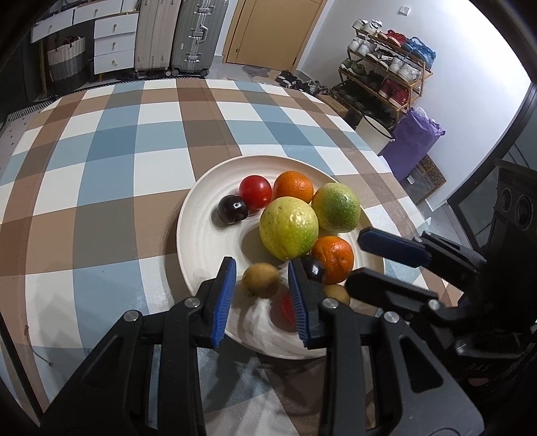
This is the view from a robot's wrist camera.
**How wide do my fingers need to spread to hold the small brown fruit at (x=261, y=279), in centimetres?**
2.7 centimetres

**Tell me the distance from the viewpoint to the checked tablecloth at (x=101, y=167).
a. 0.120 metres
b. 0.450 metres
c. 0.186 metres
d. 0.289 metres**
c. 0.186 metres

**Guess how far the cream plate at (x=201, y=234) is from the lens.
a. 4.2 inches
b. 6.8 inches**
b. 6.8 inches

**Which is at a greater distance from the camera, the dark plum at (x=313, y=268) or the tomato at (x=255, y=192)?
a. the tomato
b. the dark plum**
a. the tomato

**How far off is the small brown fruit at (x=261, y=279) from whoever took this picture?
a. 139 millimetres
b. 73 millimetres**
a. 139 millimetres

